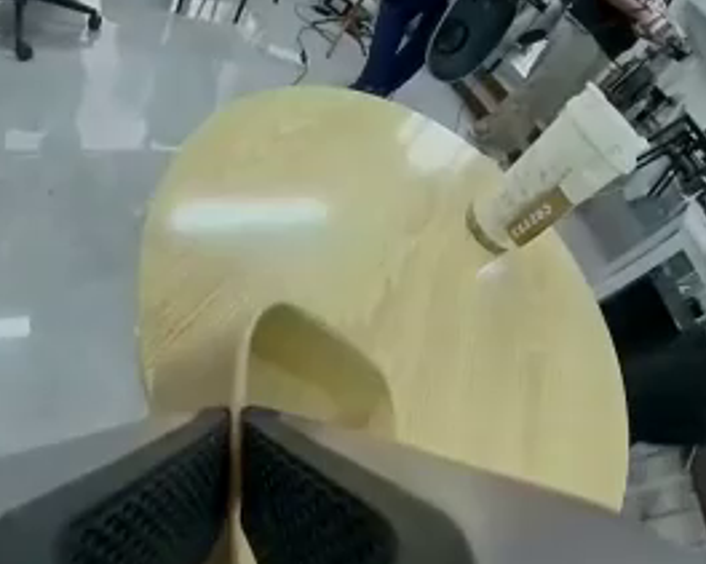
Operator: depth from camera for the cup at x=562, y=177
Give it in cm. Use a full sentence.
Robot: The distance between the lens and the cup at x=562, y=177 is 39.3 cm.
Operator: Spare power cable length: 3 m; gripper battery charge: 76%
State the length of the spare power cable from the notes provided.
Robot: The spare power cable is 3 m long.
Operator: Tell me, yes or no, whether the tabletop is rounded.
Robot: Yes, it is rounded.
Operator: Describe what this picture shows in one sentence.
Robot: A gripper holds the edge of a beige open container over a round wooden table, with a tall lidded cup standing on the table and a cluttered room behind it.
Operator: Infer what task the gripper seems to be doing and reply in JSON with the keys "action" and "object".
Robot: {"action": "gripping by the rim", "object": "beige open container"}
